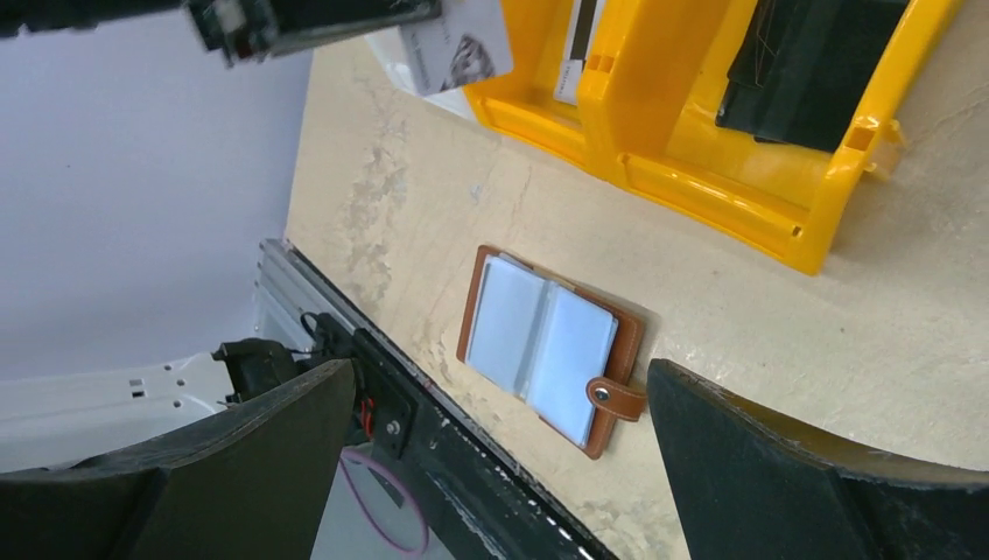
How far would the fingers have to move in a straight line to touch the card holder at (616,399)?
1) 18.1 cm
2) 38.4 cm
1)
